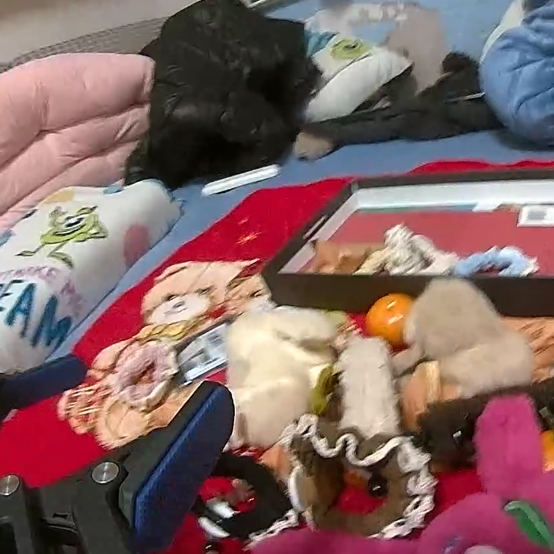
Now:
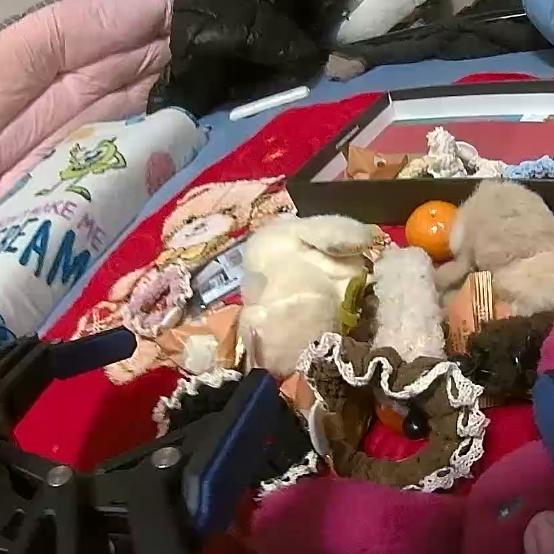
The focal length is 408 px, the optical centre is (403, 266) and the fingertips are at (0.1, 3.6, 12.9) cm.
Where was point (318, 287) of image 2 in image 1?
[294, 374]
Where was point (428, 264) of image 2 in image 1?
[385, 355]
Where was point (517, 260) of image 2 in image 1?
[461, 350]
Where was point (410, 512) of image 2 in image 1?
out of view
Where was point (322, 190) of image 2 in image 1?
[293, 279]
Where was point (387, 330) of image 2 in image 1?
[352, 411]
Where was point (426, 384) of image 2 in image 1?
[382, 454]
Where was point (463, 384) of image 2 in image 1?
[412, 454]
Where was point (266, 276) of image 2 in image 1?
[249, 363]
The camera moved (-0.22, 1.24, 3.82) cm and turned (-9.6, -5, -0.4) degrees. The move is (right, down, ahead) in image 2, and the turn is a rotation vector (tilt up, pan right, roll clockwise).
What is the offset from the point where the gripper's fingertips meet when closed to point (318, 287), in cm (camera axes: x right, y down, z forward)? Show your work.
In image 1: (294, 374)
Lens distortion: too large to triangulate
Estimated depth ≈ 18.8 cm
Right of the camera = (x - centre x) × depth / focal length = (318 - 403) × 18.8 / 408 = -3.9 cm
Down from the camera = (y - centre y) × depth / focal length = (287 - 266) × 18.8 / 408 = 1.0 cm
From the fingertips = (right, down, depth) - fingertips = (-3.9, 1.0, 18.8) - (0.1, 3.6, 12.9) = (-4.0, -2.6, 5.9) cm
Between the fingers? no
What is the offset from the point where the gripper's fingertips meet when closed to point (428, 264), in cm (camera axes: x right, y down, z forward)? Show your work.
In image 1: (385, 355)
Lens distortion: too large to triangulate
Estimated depth ≈ 18.7 cm
Right of the camera = (x - centre x) × depth / focal length = (428 - 403) × 18.7 / 408 = 1.1 cm
Down from the camera = (y - centre y) × depth / focal length = (264 - 266) × 18.7 / 408 = -0.1 cm
From the fingertips = (right, down, depth) - fingertips = (1.1, -0.1, 18.7) - (0.1, 3.6, 12.9) = (1.0, -3.7, 5.8) cm
Between the fingers? no
